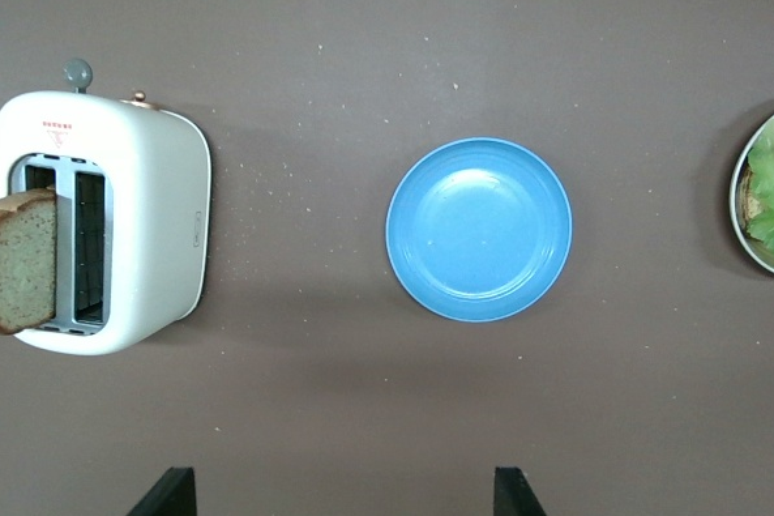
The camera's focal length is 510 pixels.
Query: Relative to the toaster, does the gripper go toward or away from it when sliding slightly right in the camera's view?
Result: away from
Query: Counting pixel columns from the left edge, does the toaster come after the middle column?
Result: no
